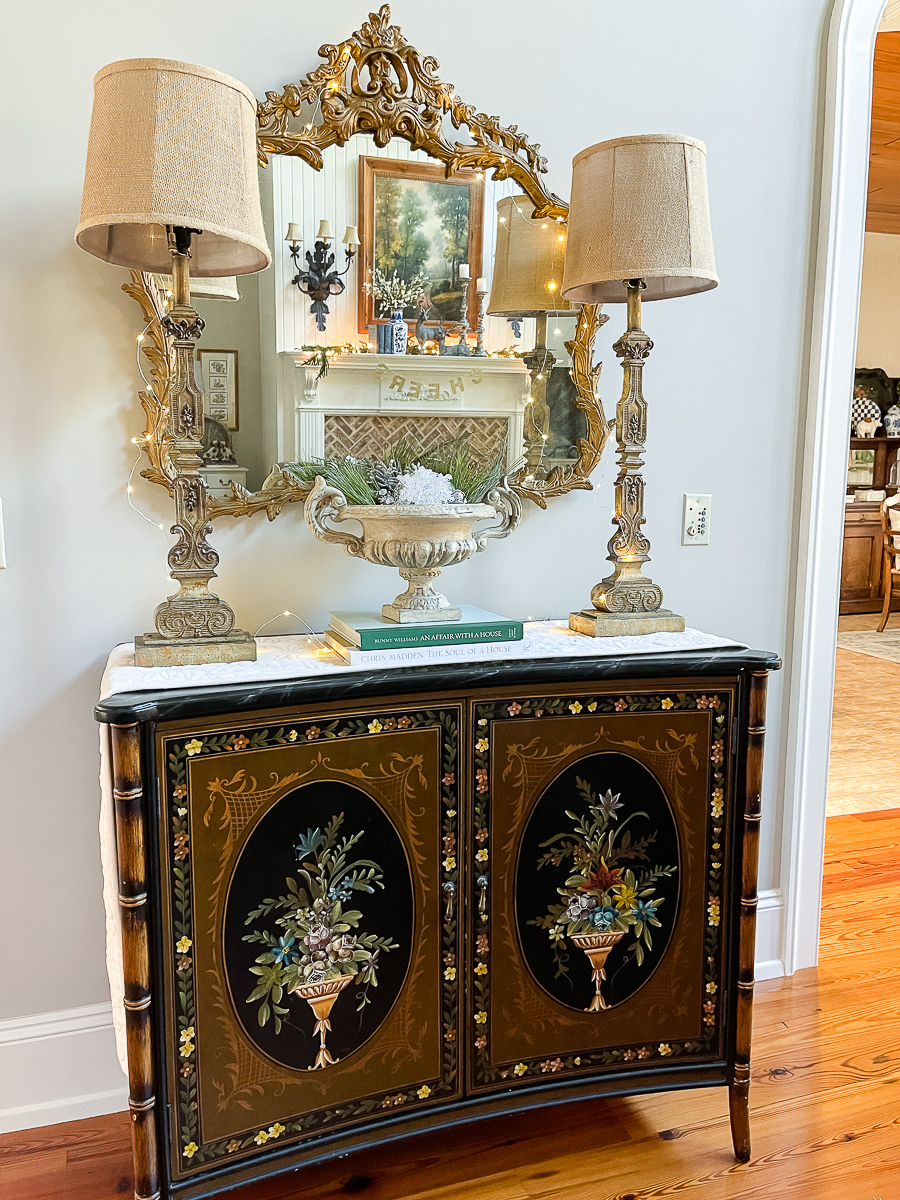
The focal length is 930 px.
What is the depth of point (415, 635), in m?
1.62
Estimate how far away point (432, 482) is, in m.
1.72
